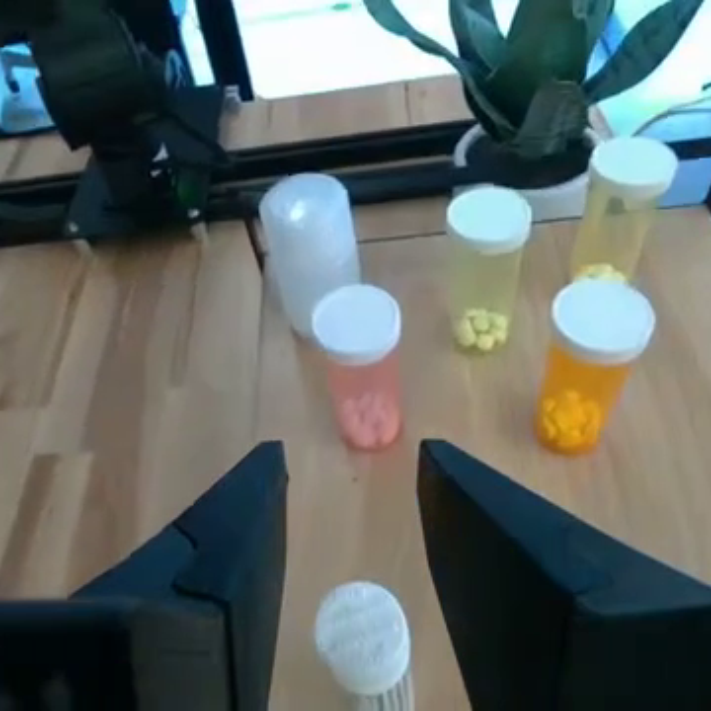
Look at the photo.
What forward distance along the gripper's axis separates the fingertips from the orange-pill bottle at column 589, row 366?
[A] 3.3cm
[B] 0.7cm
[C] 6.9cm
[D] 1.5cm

C

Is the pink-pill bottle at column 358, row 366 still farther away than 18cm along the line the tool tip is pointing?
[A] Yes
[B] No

B

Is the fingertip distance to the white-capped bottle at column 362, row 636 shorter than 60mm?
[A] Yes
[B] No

A

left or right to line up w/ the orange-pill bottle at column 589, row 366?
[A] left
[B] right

B

